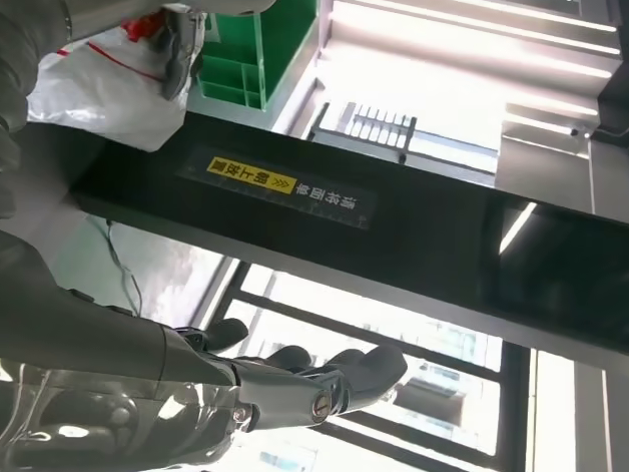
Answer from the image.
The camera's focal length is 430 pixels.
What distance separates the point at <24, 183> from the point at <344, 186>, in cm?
about 30.1 cm

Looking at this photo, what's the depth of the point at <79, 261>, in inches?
about 21.5 in

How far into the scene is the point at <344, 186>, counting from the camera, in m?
about 0.456 m

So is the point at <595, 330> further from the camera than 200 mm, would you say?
yes

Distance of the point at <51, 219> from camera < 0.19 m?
no

